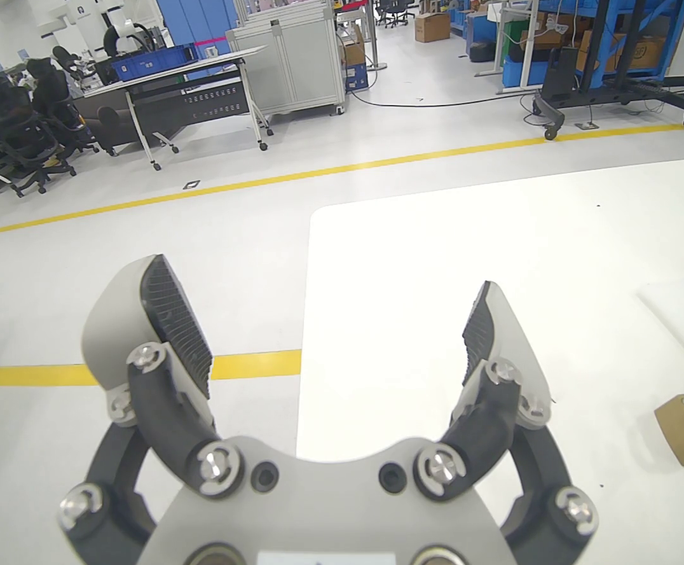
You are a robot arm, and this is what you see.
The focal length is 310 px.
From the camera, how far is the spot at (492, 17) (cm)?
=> 322.8 cm
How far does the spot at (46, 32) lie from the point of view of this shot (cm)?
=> 291.0 cm
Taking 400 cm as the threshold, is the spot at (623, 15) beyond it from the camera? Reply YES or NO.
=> NO
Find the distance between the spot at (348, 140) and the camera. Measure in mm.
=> 2510 mm
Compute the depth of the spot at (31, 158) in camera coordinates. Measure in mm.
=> 3027 mm
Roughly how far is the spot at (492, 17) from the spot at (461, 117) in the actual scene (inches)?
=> 76.6 in
